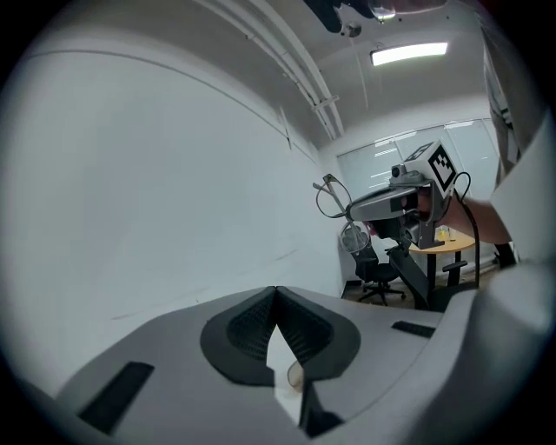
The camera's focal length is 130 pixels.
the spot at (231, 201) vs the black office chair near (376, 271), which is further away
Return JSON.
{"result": "black office chair near (376, 271)"}
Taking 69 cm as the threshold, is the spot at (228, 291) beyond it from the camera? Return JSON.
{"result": false}
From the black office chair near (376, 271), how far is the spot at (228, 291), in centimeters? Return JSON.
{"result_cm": 175.7}
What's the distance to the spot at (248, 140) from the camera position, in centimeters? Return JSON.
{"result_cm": 71.4}
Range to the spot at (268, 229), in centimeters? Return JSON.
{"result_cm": 69.9}
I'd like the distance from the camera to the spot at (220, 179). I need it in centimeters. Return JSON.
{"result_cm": 51.3}
